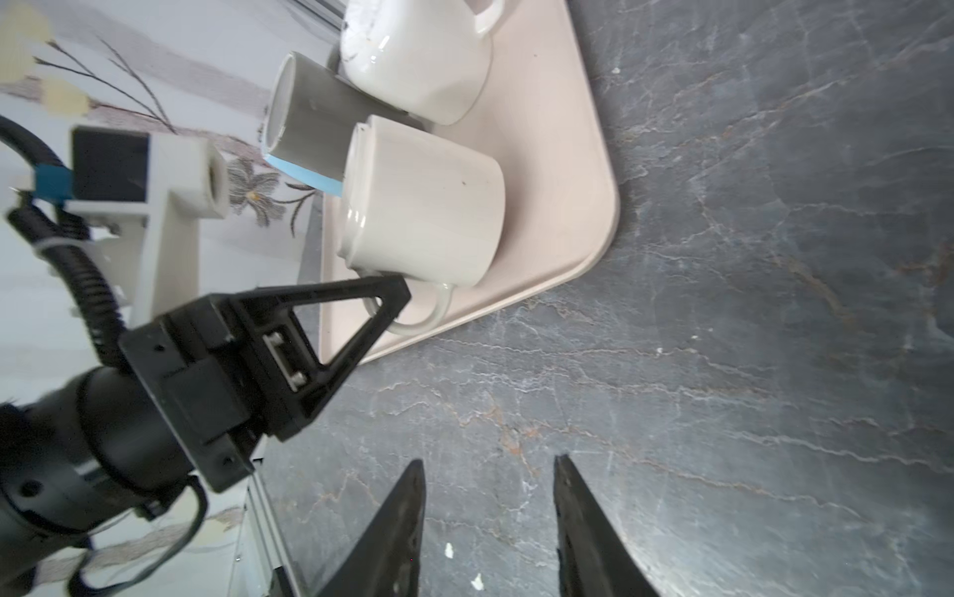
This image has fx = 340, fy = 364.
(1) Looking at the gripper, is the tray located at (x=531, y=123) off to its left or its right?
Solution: right
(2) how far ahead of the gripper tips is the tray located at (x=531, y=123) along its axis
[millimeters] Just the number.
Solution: 187
